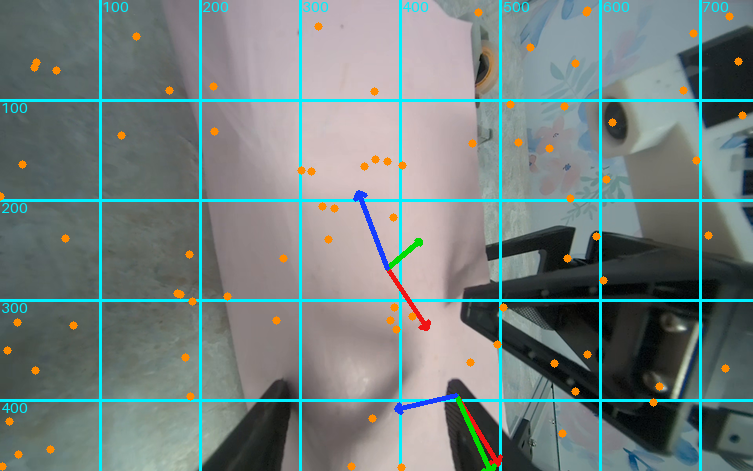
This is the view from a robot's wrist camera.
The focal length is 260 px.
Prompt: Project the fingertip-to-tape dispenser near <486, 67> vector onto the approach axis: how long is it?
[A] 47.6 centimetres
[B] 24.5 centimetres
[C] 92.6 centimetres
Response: B

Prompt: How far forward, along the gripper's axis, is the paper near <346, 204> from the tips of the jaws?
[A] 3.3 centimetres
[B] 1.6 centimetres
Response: B

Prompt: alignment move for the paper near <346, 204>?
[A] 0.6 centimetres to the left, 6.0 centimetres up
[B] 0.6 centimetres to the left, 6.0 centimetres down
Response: A

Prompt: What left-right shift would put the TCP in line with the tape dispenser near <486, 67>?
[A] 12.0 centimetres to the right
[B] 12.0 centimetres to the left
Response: A

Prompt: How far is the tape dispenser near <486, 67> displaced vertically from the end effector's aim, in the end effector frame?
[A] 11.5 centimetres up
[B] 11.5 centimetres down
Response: A

